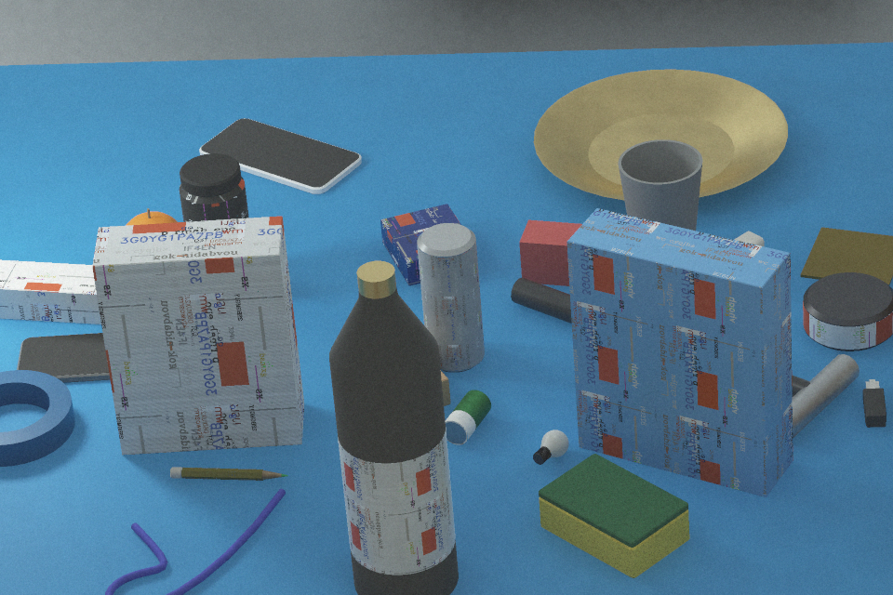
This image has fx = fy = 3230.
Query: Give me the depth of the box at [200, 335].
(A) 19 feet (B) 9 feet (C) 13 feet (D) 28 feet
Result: (B) 9 feet
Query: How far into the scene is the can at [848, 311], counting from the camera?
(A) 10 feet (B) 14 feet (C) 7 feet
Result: (A) 10 feet
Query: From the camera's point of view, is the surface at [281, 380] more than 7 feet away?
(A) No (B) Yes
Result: (B) Yes
